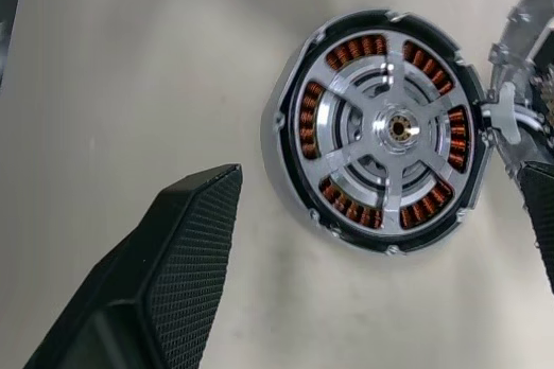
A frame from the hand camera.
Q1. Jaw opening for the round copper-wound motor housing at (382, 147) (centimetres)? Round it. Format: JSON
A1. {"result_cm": 10}

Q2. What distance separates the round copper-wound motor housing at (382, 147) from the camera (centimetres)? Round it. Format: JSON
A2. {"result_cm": 16}

